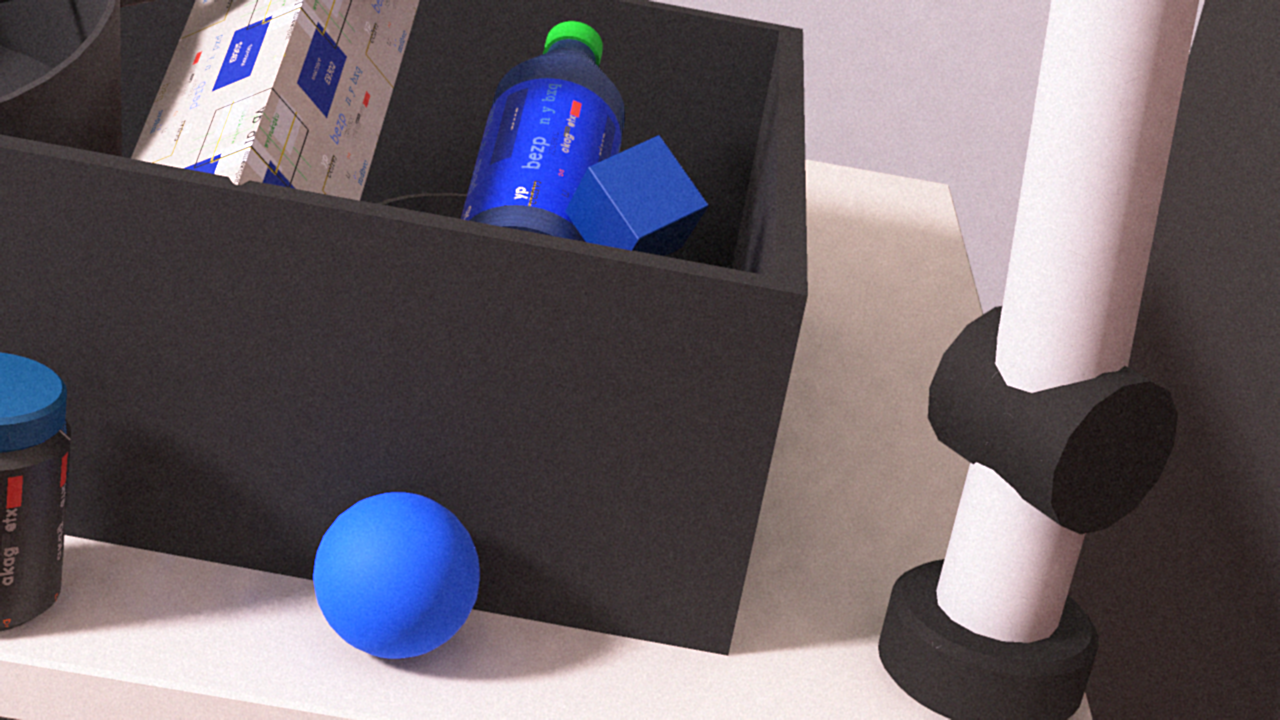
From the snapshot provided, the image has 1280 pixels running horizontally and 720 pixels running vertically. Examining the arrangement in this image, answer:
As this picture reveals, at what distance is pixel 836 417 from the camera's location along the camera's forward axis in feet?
3.759

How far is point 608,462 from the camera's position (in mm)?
875

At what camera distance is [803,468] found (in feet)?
3.555

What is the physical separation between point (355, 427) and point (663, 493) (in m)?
0.130

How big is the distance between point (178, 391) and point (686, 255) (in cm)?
44.0

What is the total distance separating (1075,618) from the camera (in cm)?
91.8

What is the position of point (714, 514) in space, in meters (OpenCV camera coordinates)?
(0.031, 0.064, 0.882)

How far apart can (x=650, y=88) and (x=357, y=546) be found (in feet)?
1.501

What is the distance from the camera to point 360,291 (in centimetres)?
85.1

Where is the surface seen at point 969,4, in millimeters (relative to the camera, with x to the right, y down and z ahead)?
(549, -592, 3534)

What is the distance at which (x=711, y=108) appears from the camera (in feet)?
3.978

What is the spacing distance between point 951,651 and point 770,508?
0.581ft

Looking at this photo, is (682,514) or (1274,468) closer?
(682,514)

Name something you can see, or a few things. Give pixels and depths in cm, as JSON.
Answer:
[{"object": "cube", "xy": [637, 201], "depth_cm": 94.1}]

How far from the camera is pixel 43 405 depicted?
2.642 feet

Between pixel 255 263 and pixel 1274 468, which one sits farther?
pixel 1274 468

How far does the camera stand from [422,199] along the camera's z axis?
3.758 ft
